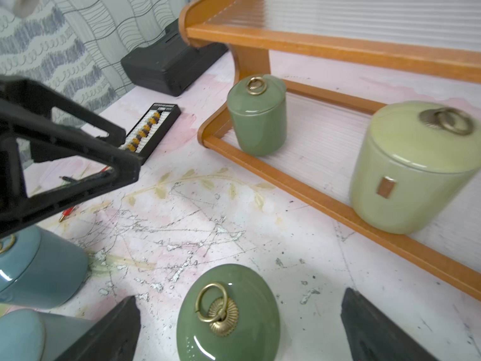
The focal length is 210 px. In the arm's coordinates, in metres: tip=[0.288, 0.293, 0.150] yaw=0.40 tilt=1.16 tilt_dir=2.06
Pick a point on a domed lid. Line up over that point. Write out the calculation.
Domed lid: at (230, 347)
Where the gripper would land: (257, 326)
Gap right in the picture ≈ -0.017 m
Gap up in the picture ≈ -0.010 m
Picture right, in the arm's axes = (cos(yaw), sin(yaw)) = (cos(0.40), sin(0.40)) = (0.921, 0.389)
Picture up, in the arm's axes = (-sin(yaw), cos(yaw)) = (-0.389, 0.921)
Move = gap right * picture right + gap up * picture up = -0.017 * (0.921, 0.389) + (-0.010) * (-0.389, 0.921) = (-0.012, -0.016) m
Target = tip + move = (0.288, 0.293) + (-0.012, -0.016) = (0.276, 0.277) m
Distance to move = sqrt((-0.012)^2 + (-0.016)^2) = 0.02000 m
Lined up already (within 0.02 m)? 0.02000 >= 0.02, so no
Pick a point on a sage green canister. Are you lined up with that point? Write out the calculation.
Sage green canister: at (257, 95)
Where the gripper would land: (257, 326)
Gap right in the picture ≈ 0.013 m
Gap up in the picture ≈ 0.208 m
Picture right, in the arm's axes = (cos(yaw), sin(yaw)) = (cos(0.40), sin(0.40)) = (0.921, 0.389)
Picture up, in the arm's axes = (-sin(yaw), cos(yaw)) = (-0.389, 0.921)
Move = gap right * picture right + gap up * picture up = 0.013 * (0.921, 0.389) + 0.208 * (-0.389, 0.921) = (-0.069, 0.197) m
Target = tip + move = (0.288, 0.293) + (-0.069, 0.197) = (0.219, 0.490) m
Distance to move = sqrt((-0.069)^2 + 0.197^2) = 0.209 m
Lined up (within 0.02 m)? 0.209 >= 0.02, so no
